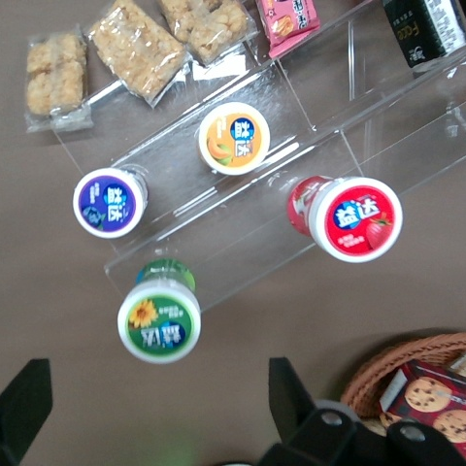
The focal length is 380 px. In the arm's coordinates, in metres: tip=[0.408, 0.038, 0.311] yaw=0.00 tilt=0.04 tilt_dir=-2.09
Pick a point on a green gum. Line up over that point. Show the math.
Green gum: pixel (159, 320)
Going straight down, the gripper lands at: (175, 293)
Gap right in the image ≈ -0.011 m
Gap up in the image ≈ -0.018 m
Image right, in the arm's axes = (cos(yaw), sin(yaw)) = (cos(0.00), sin(0.00)) = (1.000, 0.000)
Image up, in the arm's axes = (-sin(yaw), cos(yaw)) = (0.000, 1.000)
Move = gap right · image right + gap up · image up = -0.011 · (1.000, 0.000) + (-0.018) · (0.000, 1.000) = (-0.011, -0.018) m
New position = tip + move = (0.408, 0.038) + (-0.011, -0.018) = (0.397, 0.020) m
Length of the move = √((-0.011)² + (-0.018)²) = 0.021 m
Already lined up (within 0.02 m)? 0.021 ≥ 0.02, so no
